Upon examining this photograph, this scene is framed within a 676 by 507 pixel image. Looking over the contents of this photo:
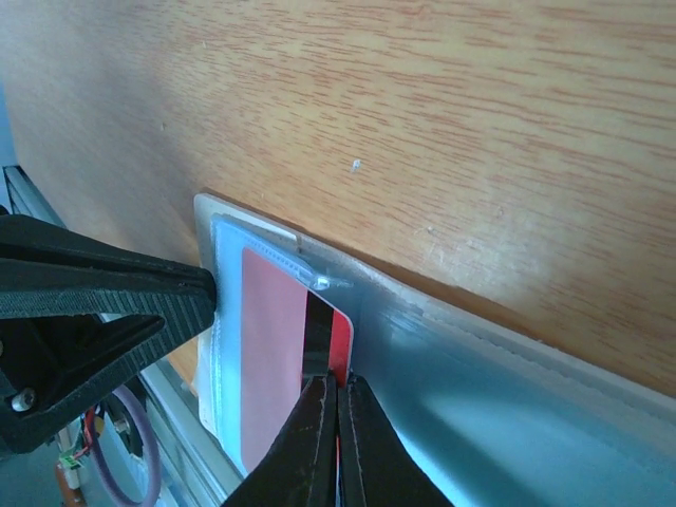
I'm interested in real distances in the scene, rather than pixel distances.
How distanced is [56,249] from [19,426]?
0.06 metres

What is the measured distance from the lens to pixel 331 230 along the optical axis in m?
0.11

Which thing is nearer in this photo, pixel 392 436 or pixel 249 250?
pixel 392 436

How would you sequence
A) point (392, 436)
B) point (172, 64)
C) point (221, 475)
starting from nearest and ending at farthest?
point (392, 436) → point (172, 64) → point (221, 475)

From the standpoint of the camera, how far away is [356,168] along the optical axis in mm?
95

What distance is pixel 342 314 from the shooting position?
97mm

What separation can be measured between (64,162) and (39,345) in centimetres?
20.0

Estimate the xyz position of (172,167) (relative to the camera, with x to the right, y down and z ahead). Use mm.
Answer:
(-65, -33, 165)

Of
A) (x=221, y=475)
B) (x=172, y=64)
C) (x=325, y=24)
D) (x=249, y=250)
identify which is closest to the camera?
(x=325, y=24)

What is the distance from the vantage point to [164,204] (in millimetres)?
179

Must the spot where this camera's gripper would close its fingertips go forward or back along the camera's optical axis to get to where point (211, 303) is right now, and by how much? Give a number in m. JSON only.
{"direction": "forward", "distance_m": 0.046}

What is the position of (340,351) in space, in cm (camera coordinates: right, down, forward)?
(0.1, 2.4, 9.8)

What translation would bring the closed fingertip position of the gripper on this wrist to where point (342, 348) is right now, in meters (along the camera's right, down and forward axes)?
(0.001, -0.011, 0.002)

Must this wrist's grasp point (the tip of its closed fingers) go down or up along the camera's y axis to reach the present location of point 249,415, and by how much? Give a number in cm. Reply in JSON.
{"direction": "down", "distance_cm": 2.6}

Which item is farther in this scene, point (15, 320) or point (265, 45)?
point (15, 320)

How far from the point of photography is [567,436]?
0.232 ft

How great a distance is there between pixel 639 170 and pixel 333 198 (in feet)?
0.20

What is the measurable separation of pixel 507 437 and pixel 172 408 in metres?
0.21

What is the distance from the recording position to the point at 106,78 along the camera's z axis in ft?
0.64

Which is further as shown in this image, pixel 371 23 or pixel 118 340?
pixel 118 340

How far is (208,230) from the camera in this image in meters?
0.15

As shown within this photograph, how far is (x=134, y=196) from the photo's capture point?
0.20 metres

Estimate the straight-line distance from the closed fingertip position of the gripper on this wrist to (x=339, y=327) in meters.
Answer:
0.02

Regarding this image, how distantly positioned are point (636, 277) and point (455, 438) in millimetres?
50

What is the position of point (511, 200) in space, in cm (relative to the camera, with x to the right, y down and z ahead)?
(3.0, -0.9, 7.1)

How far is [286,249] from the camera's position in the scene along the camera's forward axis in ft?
0.38

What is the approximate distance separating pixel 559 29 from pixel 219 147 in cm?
10.4
